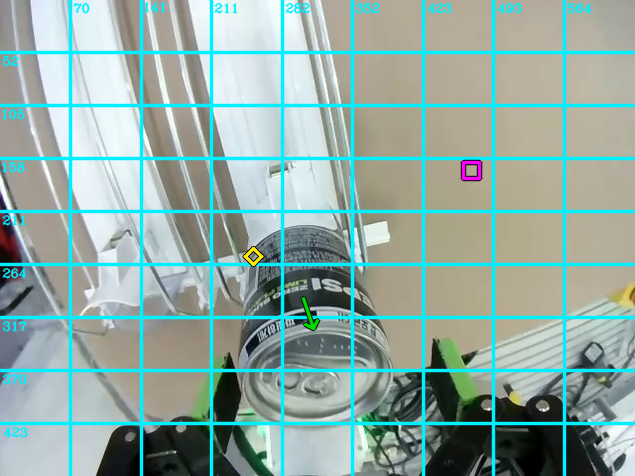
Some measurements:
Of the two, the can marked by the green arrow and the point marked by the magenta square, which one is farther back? the point marked by the magenta square
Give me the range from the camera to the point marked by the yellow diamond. roughly 174 millimeters
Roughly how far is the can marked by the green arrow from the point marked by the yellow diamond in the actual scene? roughly 73 millimeters
